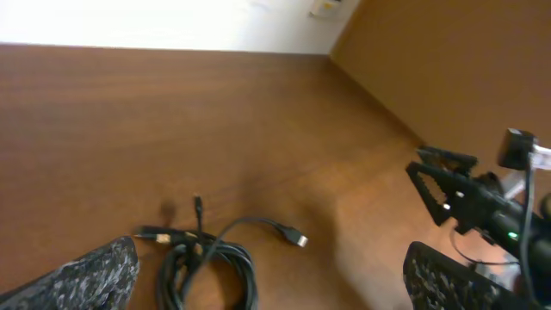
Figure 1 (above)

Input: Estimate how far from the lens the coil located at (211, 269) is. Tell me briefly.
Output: 340 mm or so.
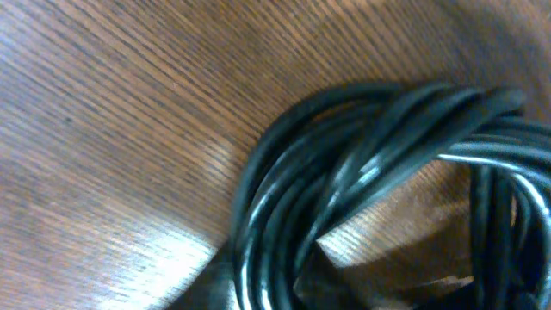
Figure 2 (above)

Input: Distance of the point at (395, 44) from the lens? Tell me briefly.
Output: Somewhere near 79 mm.
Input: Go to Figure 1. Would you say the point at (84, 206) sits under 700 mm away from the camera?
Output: yep
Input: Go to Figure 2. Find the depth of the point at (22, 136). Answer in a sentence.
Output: The point at (22, 136) sits about 70 mm away.
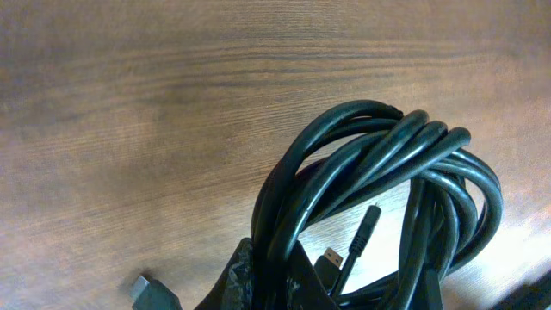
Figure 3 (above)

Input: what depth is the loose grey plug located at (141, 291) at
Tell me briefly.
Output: Around 186 mm.
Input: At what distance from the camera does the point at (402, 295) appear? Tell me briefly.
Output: About 118 mm.
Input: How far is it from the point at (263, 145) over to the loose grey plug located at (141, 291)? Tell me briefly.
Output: Close to 135 mm.
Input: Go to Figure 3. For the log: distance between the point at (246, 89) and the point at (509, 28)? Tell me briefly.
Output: 394 mm or so.
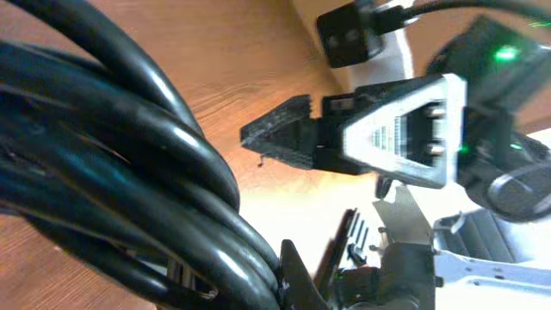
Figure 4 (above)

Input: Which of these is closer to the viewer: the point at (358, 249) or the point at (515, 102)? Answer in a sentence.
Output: The point at (515, 102) is closest.
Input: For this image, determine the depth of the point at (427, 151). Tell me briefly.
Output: Looks like 159 mm.
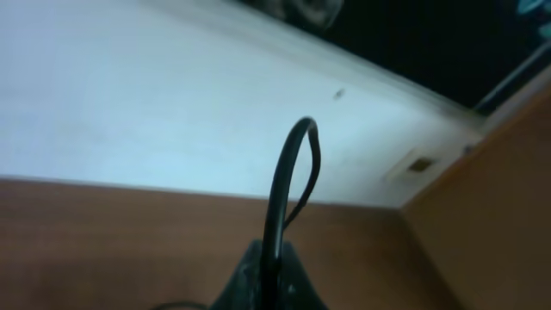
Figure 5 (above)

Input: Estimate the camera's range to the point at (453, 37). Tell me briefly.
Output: Approximately 602 mm.
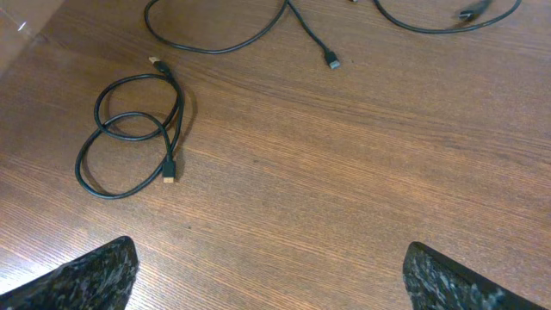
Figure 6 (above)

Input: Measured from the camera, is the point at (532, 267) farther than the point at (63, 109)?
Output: nope
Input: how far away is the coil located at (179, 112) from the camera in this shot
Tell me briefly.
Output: Close to 383 mm.
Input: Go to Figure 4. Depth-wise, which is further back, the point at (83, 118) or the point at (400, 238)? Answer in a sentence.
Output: The more distant is the point at (400, 238).
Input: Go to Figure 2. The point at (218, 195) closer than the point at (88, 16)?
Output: nope
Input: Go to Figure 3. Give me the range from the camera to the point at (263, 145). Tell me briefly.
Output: About 230 mm from the camera.
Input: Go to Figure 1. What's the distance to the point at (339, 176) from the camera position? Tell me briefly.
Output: Looks like 582 mm.
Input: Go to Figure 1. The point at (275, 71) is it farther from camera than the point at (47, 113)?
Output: yep
